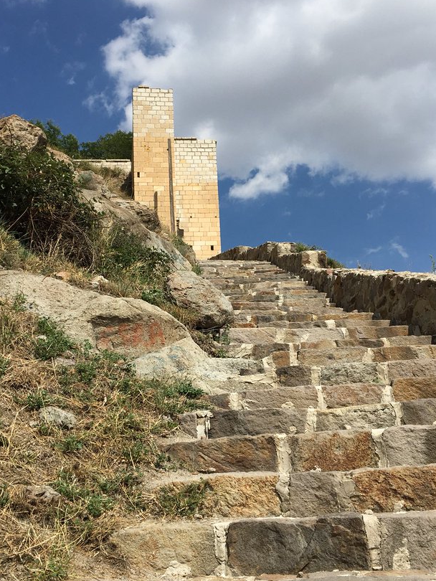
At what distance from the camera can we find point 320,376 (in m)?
5.17

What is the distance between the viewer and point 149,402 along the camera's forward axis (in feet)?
14.7

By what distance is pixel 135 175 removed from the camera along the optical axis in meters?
20.8

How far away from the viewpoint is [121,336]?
5248mm

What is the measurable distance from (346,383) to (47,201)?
3.63 meters

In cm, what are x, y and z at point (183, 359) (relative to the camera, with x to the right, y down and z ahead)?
(-27, 54, 520)

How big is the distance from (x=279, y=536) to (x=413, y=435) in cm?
114

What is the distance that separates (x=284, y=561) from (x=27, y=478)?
1.38 metres

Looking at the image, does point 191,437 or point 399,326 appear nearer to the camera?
point 191,437

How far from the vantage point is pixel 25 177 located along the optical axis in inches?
262

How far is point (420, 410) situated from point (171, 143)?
17813 mm

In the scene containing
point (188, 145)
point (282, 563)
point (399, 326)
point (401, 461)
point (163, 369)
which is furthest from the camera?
point (188, 145)

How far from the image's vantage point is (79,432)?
3955mm

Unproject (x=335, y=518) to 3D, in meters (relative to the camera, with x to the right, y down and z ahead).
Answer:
(0.56, 1.09, 3.20)

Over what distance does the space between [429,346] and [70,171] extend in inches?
162

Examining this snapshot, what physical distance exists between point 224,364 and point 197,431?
109 cm

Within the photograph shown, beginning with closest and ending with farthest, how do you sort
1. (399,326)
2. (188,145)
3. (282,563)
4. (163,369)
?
1. (282,563)
2. (163,369)
3. (399,326)
4. (188,145)

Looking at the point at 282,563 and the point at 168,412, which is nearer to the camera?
the point at 282,563

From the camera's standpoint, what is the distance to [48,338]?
4.81 metres

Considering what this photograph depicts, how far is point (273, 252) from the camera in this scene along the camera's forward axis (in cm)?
1416

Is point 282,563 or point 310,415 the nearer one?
point 282,563

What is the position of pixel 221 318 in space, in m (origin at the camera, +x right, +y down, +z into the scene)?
(0.04, 0.27, 6.40)

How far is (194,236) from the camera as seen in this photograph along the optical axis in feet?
68.5
